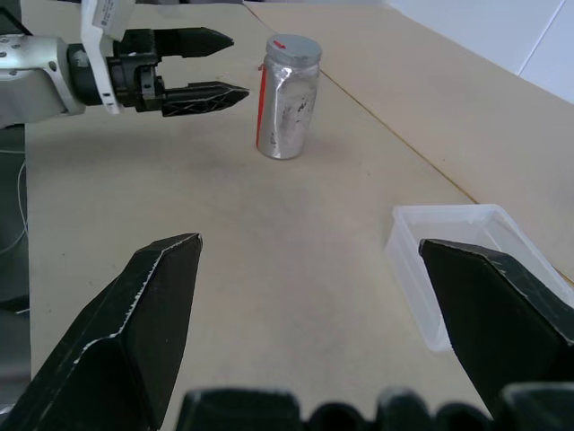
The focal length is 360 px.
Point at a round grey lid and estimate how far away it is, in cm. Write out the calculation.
Pixel: (291, 49)
Edge pixels: (266, 46), (320, 55)
Apparent size = √((320 - 266)² + (55 - 46)²) = 55 px
Physical size ≈ 4.9 cm
Depth = focal length · physical size / apparent size = 360 · 4.9 / 55 = 32.1 cm
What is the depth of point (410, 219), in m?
0.289
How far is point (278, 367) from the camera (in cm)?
22.6
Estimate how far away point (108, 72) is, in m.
0.277
